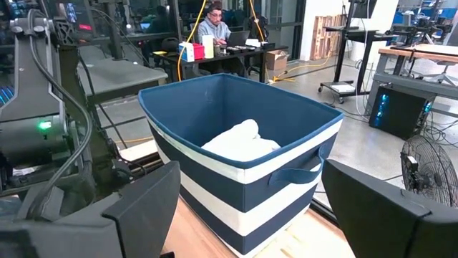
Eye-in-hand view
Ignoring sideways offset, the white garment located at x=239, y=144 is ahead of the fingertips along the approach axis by 15.5in.
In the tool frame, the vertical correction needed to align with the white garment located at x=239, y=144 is 6.5in down.
